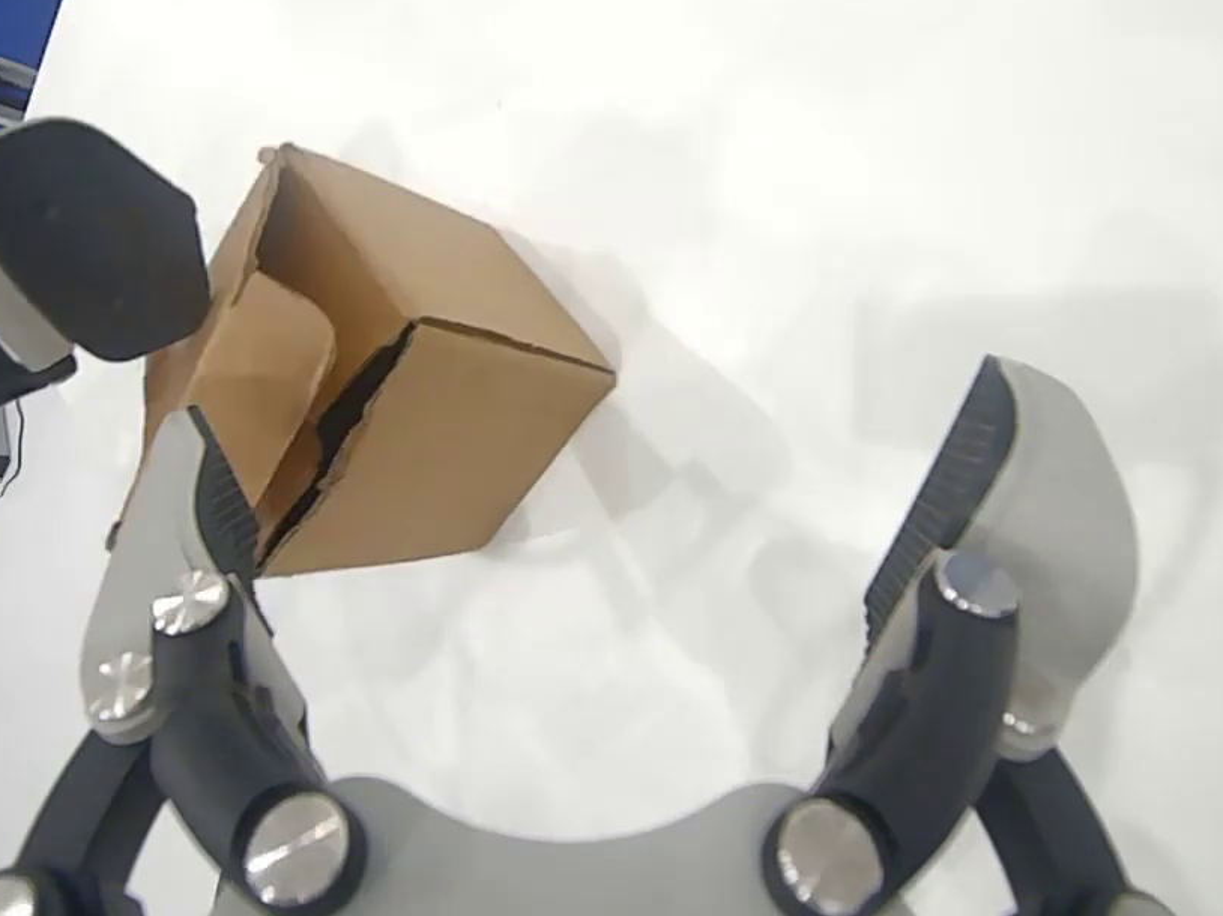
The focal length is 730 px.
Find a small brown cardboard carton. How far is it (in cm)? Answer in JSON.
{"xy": [388, 380], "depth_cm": 15.6}
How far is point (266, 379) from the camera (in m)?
0.16
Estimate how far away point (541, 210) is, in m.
0.24
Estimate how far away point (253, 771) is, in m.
0.07
